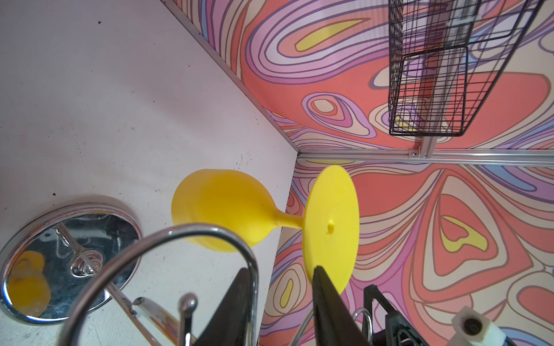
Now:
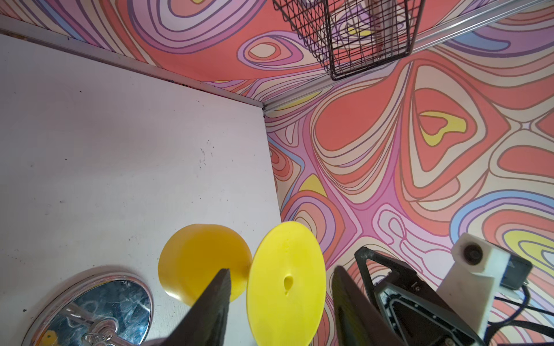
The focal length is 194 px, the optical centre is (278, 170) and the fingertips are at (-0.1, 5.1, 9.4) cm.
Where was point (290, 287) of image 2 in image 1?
[331, 233]
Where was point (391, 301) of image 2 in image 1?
[399, 331]
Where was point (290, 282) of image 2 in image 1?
[331, 230]
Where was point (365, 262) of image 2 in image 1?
[372, 298]
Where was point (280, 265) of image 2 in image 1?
[328, 210]
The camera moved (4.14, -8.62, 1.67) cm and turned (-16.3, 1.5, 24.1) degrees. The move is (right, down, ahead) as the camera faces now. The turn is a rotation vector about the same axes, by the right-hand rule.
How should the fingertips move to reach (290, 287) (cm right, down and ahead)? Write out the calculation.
Same point in image 1: (331, 233)
Lens distortion: small
With the camera's turn undone = (331, 233) rotated by (16.3, -1.5, -24.1) degrees = (333, 152)
Disparity in y = 152 - 287 = -135 px
Pixels from centre = 152 - 170 = -18 px
Depth = (focal length · move down - pixels from centre · move ahead) / disparity = (194 · (-8.62) - (-18) · 1.67) / (-135) = (-1672.28 - (-30.06)) / (-135) = -1642.22 / (-135) = 12.2 cm
Right of the camera ≈ 0.7 cm
Down from the camera ≈ 7.0 cm
Offset = (right, down, depth) - fingertips = (0.7, 7.0, 12.2) - (-0.1, 5.1, 9.4) = (0.8, 1.9, 2.8) cm
Between the fingers? no
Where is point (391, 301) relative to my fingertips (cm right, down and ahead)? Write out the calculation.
Same point in image 1: (399, 331)
Lens distortion: small
With the camera's turn undone = (399, 331) rotated by (16.3, -1.5, -24.1) degrees = (414, 204)
Disparity in y = 204 - 301 = -97 px
Pixels from centre = 204 - 170 = 34 px
Depth = (focal length · move down - pixels from centre · move ahead) / disparity = (194 · (-8.62) - 34 · 1.67) / (-97) = (-1672.28 - 56.78) / (-97) = -1729.06 / (-97) = 17.8 cm
Right of the camera ≈ 10.3 cm
Down from the camera ≈ 11.3 cm
Offset = (right, down, depth) - fingertips = (10.3, 11.3, 17.8) - (-0.1, 5.1, 9.4) = (10.4, 6.2, 8.4) cm
Between the fingers? no
